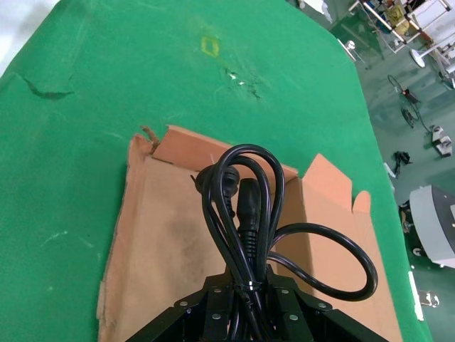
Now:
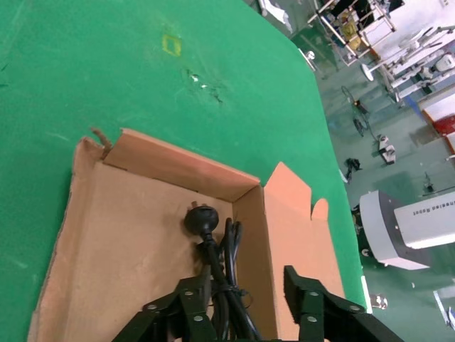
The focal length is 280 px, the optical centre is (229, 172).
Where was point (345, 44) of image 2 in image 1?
[392, 30]
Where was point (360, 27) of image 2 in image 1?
[409, 9]
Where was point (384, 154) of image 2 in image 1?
[438, 146]
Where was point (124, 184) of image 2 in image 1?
[170, 176]
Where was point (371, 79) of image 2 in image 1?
[422, 65]
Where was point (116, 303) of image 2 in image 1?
[167, 282]
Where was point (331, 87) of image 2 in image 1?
[376, 78]
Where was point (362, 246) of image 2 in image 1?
[413, 245]
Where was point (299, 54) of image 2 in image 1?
[339, 45]
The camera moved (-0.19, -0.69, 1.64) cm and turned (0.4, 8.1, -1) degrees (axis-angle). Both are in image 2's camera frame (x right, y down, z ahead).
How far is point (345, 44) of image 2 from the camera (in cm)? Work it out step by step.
In image 1: (392, 30)
Lens distortion: small
With the camera's turn undone = (392, 30) rotated by (-0.4, -8.1, 1) degrees = (344, 44)
Parallax in x = 344 - 345 = -1 px, too small to triangulate
Depth by eye ≈ 416.9 cm
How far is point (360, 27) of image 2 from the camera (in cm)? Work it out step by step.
In image 1: (409, 9)
Lens distortion: small
With the camera's turn undone = (409, 9) rotated by (-0.4, -8.1, 1) degrees = (359, 26)
Parallax in x = 359 - 360 = -1 px, too small to triangulate
Depth by eye ≈ 407.7 cm
